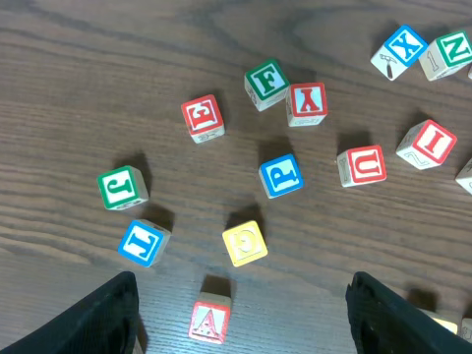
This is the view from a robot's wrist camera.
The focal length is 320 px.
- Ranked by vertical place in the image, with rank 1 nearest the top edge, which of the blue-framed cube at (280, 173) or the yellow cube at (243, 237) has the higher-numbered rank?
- The yellow cube.
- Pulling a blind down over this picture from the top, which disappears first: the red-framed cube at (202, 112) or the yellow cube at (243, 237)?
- The red-framed cube.
